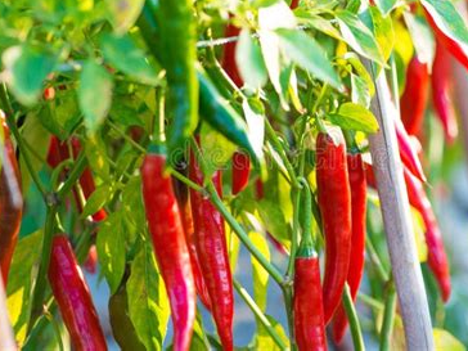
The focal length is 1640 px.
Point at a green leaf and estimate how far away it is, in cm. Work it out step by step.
Position in the image: (22, 282)
Edges: (17, 341), (30, 234)
Apparent size = sqrt((30 - 17)^2 + (341 - 234)^2) = 108 px
True size ≈ 6.6 cm
Depth = focal length * true size / apparent size = 1640 * 6.6 / 108 = 100.2 cm
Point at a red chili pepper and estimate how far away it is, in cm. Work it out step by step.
Position in the image: (333, 216)
Edges: (329, 320), (332, 135)
Apparent size = sqrt((332 - 329)^2 + (320 - 135)^2) = 185 px
True size ≈ 10.7 cm
Depth = focal length * true size / apparent size = 1640 * 10.7 / 185 = 94.9 cm
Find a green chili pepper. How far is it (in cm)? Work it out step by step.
Position in the image: (206, 86)
Edges: (143, 8), (253, 157)
Apparent size = sqrt((253 - 143)^2 + (157 - 8)^2) = 185 px
True size ≈ 9.3 cm
Depth = focal length * true size / apparent size = 1640 * 9.3 / 185 = 82.4 cm
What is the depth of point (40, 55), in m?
0.767
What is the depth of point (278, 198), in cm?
105.4
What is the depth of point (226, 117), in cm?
82.3
